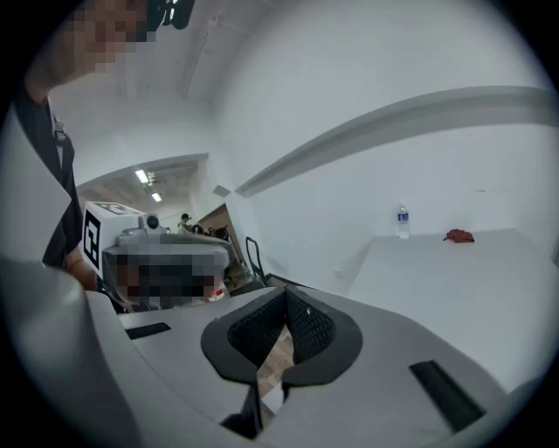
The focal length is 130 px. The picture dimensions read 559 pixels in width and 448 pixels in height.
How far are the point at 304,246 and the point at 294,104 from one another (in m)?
1.18

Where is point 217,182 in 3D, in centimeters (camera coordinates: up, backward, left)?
(49.8, -151.8, 79.4)

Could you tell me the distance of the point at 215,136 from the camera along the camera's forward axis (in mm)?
1493

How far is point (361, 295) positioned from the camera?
413mm

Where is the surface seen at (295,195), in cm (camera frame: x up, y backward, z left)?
(23.6, -114.4, -12.4)

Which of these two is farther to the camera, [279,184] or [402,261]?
[279,184]

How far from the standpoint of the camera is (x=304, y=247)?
1293mm

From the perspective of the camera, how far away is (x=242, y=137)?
116.0cm

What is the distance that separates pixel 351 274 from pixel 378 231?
1.502 ft

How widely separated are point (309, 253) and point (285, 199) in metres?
0.57

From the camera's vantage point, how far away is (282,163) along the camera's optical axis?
106.2cm

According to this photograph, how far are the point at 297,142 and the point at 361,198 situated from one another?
0.55 metres

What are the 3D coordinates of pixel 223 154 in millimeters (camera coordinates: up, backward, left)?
(886, -1531, 762)

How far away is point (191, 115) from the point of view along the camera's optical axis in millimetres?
1273

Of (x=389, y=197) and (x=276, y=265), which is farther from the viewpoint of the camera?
(x=276, y=265)

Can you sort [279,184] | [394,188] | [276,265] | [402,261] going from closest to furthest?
[402,261], [394,188], [279,184], [276,265]

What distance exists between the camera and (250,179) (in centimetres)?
131.1

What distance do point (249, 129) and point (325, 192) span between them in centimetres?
89.7

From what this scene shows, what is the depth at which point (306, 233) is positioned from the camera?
1213 mm

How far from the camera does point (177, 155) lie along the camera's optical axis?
120.1 cm

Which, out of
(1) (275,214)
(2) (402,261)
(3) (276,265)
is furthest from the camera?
(3) (276,265)

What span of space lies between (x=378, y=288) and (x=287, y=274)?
136.9 centimetres

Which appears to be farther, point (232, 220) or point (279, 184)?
point (232, 220)
